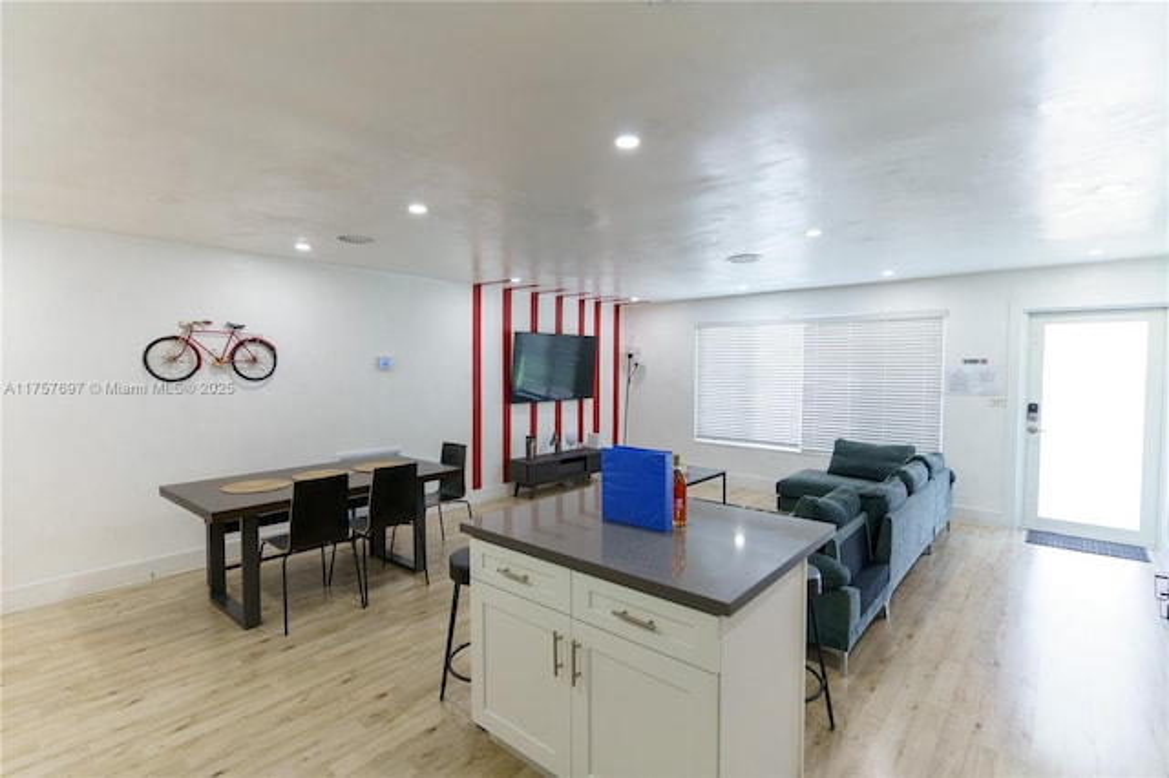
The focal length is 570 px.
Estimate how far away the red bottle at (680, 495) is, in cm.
226.8
